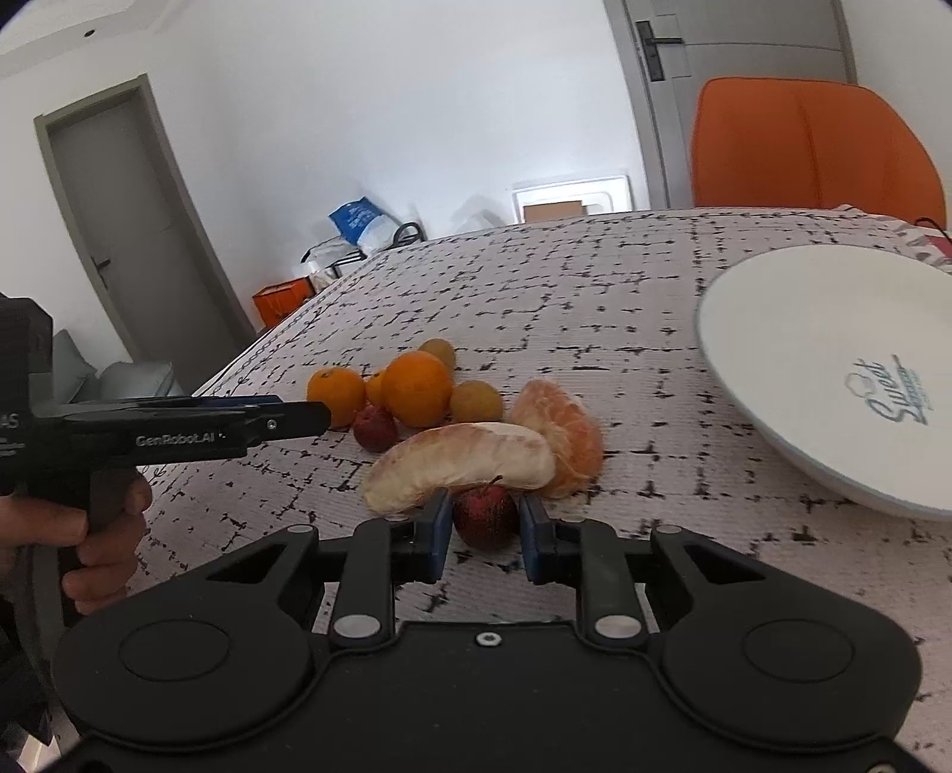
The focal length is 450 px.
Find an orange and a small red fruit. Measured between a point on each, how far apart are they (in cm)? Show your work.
Orange: pixel (417, 385), depth ≈ 21.9 cm
Small red fruit: pixel (375, 427), depth ≈ 22.9 cm
Gap across the image ≈ 3.3 cm
Depth gap = 22.9 - 21.9 = 1.0 cm
Straight-line distance = √(gap across the image² + depth gap²) = √(3.3² + 1.0²) = 3.4 cm
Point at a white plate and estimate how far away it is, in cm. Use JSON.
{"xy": [831, 345], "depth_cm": 18.5}
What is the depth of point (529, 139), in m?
1.499
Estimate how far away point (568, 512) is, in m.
0.169
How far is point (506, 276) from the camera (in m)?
0.374
